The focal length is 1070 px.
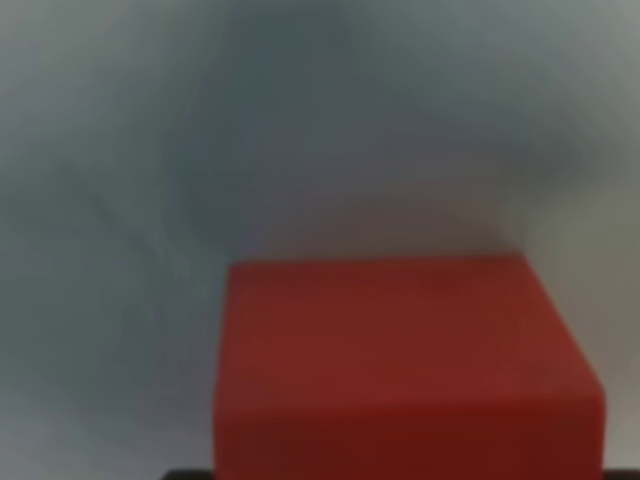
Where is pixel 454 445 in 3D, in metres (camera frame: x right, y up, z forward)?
(0.013, -0.020, 0.107)

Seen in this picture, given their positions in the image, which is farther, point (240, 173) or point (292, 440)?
point (240, 173)

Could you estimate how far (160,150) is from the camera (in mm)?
136

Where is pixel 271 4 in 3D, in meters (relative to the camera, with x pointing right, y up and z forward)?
(-0.006, 0.028, 0.131)

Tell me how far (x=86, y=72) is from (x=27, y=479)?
0.186ft

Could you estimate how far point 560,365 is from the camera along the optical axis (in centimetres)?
11.4

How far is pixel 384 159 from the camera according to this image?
0.452ft

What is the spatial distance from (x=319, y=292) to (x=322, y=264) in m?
0.010

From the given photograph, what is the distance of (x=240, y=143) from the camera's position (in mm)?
136

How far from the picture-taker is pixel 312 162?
138 mm

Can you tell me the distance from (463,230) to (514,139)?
0.045ft

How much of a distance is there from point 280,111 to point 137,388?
0.042 metres

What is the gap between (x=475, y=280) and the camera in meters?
0.137

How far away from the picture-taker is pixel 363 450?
0.349ft

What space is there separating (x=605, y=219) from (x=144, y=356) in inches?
2.52

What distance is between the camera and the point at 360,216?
0.461ft

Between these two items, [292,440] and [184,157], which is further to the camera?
[184,157]

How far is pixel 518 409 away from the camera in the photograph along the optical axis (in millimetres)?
106

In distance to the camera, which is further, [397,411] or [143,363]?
[143,363]

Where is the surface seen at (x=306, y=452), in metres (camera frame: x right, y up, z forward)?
(-0.001, -0.021, 0.106)
